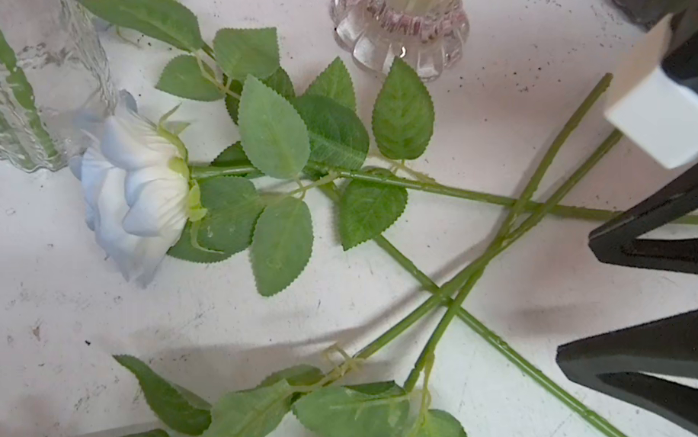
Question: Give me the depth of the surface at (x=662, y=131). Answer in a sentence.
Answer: It's roughly 160 millimeters from the lens.

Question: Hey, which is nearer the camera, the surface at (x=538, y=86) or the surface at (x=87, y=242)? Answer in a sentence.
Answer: That would be the surface at (x=87, y=242).

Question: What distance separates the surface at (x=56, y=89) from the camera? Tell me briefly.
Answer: 224 millimeters from the camera.

